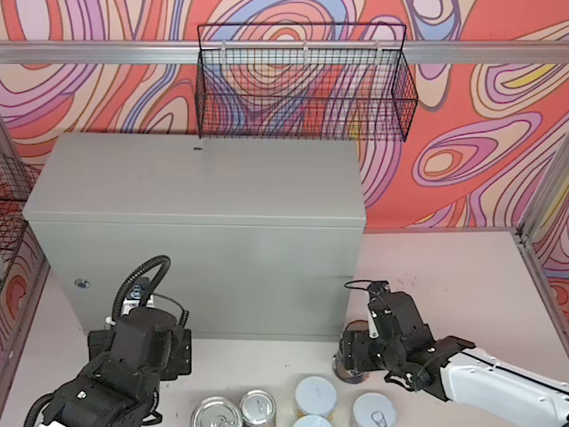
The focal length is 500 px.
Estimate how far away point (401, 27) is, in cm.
91.2
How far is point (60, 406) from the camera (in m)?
0.516
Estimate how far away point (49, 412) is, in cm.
51.0
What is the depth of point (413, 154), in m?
1.135
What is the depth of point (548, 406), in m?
0.511
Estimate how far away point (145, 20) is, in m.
0.906
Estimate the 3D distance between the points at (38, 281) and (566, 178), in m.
1.245
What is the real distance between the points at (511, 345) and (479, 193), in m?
0.393
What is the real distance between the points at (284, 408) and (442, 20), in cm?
77.2
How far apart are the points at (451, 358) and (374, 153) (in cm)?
62.0
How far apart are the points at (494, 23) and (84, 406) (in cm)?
95.1
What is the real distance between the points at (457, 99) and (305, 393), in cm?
67.4
